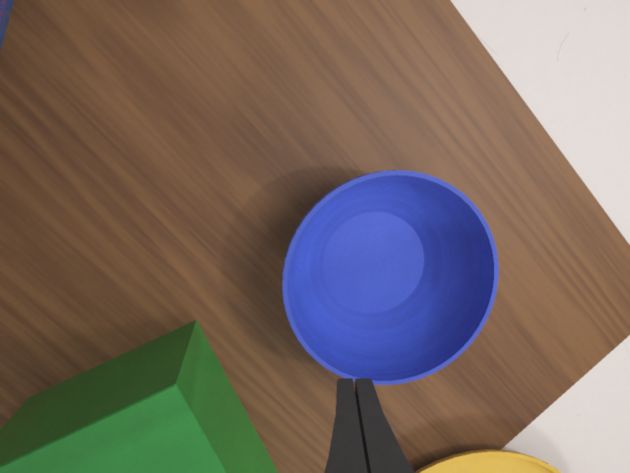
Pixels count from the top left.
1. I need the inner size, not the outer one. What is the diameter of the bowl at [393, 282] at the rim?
Roughly 8.4 cm.
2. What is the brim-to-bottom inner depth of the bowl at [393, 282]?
Roughly 3.0 cm.
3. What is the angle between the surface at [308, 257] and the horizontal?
Roughly 45°.
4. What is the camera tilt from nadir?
Roughly 13°.
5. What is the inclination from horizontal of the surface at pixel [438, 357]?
Roughly 83°.
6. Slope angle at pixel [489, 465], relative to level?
Roughly 14°.
